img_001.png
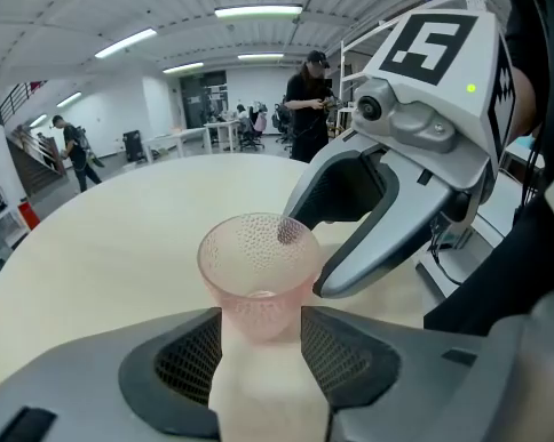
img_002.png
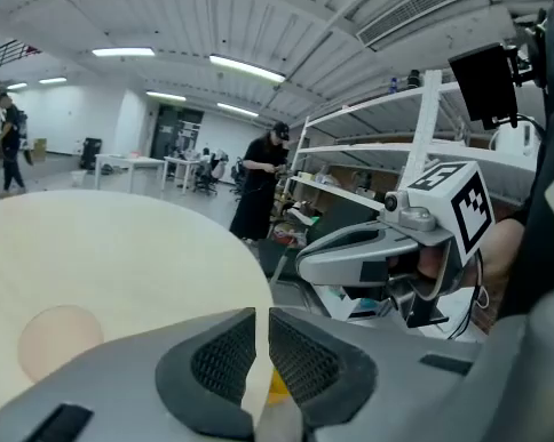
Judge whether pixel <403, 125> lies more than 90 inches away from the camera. no
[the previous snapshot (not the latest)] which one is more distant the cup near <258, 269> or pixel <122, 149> pixel <122, 149>
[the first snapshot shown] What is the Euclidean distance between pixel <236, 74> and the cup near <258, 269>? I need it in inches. 279.0
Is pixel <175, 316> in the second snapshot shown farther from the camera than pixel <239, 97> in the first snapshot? no
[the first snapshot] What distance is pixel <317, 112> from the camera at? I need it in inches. 64.8
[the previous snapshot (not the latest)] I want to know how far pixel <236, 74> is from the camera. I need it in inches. 190.7
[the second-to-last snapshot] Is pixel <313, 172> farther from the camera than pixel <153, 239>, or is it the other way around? pixel <153, 239>
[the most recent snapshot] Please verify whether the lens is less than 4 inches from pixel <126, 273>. no
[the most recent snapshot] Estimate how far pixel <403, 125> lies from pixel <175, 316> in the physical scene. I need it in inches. 86.7
